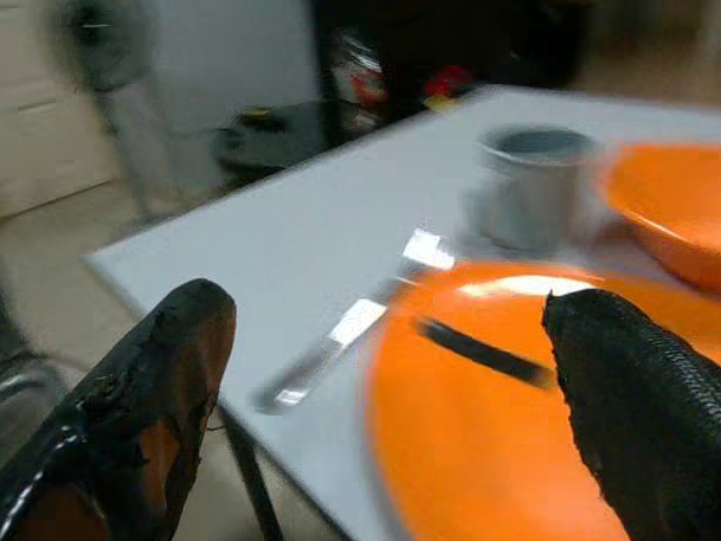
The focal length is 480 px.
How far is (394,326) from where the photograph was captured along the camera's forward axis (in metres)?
0.300

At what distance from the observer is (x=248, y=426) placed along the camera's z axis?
262 millimetres

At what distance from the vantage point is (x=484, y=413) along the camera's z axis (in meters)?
0.248

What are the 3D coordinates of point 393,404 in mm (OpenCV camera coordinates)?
(17, 70, 251)

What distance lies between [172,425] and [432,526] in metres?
0.160

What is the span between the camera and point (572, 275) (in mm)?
331

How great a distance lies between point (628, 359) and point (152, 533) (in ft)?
0.238

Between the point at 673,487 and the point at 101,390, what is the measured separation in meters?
0.074

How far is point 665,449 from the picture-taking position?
0.063 meters

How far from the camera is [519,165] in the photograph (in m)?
0.322

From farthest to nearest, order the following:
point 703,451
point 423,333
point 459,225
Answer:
1. point 459,225
2. point 423,333
3. point 703,451

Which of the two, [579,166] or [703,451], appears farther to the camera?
[579,166]

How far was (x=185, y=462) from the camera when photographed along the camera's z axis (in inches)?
2.89

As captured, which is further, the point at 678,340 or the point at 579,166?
the point at 579,166

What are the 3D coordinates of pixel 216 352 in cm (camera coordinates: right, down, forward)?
(-2.6, 1.5, 8.7)

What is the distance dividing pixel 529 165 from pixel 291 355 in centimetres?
20.0

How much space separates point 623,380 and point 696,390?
1.1 centimetres

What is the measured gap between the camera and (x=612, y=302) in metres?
0.083

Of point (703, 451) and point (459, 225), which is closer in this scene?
point (703, 451)

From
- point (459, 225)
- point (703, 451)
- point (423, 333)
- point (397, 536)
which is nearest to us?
point (703, 451)

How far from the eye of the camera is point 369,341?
0.304 meters

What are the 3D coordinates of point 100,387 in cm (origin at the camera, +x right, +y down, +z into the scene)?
(-3.3, 1.5, 6.1)

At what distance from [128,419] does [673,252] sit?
33.9cm
